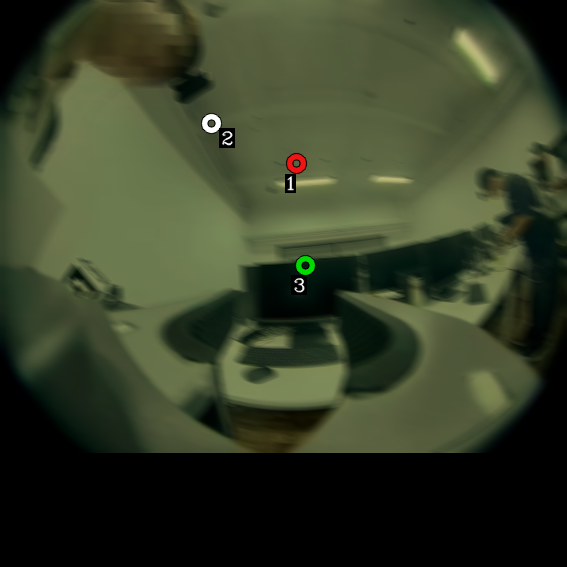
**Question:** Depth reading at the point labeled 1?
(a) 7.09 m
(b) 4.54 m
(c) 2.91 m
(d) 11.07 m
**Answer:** (c) 2.91 m

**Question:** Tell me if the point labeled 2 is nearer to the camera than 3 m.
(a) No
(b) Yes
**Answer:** (b) Yes

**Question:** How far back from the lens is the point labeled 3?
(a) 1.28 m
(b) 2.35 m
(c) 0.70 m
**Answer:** (c) 0.70 m

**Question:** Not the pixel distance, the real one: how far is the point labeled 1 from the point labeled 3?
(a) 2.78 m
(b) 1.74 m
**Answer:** (a) 2.78 m

